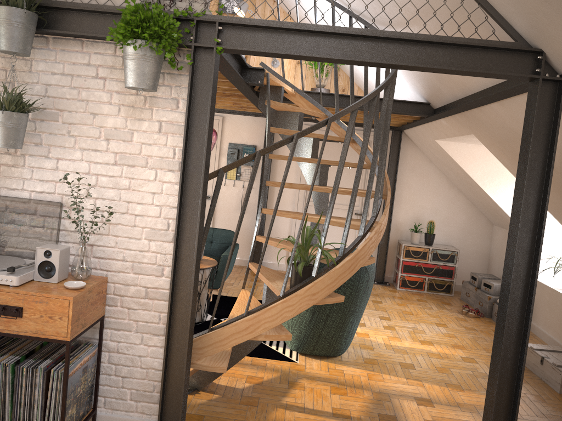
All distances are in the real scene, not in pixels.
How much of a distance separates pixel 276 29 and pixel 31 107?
1522 mm

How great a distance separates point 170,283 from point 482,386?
296 centimetres

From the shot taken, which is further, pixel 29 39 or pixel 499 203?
pixel 499 203

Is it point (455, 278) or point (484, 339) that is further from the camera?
point (455, 278)

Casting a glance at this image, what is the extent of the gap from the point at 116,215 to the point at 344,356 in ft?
8.68

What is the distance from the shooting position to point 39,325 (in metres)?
2.49

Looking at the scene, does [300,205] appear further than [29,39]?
Yes

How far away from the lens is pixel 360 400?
3.71m

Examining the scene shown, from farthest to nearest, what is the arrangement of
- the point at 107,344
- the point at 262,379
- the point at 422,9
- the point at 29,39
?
1. the point at 262,379
2. the point at 422,9
3. the point at 107,344
4. the point at 29,39

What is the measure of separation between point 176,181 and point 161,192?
0.38 feet

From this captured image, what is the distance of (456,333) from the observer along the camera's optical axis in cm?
550

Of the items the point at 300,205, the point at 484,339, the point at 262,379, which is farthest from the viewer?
the point at 300,205

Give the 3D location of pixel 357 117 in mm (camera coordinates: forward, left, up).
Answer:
(6555, -1032, 975)

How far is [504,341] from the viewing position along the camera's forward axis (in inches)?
107

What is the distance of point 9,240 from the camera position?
292 cm

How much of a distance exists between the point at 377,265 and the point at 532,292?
4.77 meters

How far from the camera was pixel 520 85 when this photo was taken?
2.87 metres

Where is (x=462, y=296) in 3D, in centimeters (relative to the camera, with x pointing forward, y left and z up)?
(697, -261, -154)

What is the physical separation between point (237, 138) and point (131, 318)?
16.1 feet

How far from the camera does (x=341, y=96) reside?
516 cm

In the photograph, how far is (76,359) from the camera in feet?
8.81

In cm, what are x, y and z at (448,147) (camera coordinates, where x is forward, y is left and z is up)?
(616, -212, 54)

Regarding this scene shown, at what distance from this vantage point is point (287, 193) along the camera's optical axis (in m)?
7.59
